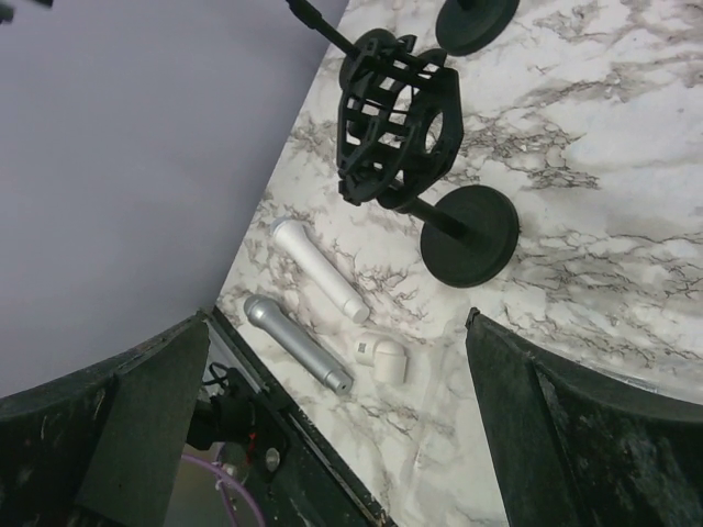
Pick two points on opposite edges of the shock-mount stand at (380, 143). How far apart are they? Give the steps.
Actual span ≈ 8.1 cm
Edges: (338, 162), (460, 109)
Apparent span = √((460 − 338)² + (162 − 109)²) = 133 px
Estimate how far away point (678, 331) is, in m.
0.31
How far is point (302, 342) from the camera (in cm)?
56.7
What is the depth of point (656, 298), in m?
0.33
